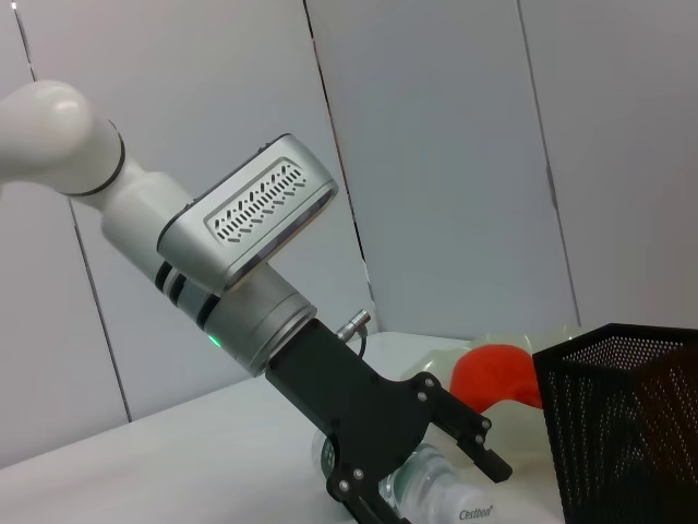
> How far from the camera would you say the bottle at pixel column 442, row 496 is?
40.4cm
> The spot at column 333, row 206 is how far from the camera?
105.3cm
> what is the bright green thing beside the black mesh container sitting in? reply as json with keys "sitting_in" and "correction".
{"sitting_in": "a pale, see-through dish", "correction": "the thing is red, not green"}
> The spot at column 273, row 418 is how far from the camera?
76.9cm
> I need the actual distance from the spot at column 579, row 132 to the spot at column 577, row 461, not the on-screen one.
38.4cm
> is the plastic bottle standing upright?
no, it's lying on its side.
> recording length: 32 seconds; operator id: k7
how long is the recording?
32 seconds
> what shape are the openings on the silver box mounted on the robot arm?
small slanted slots
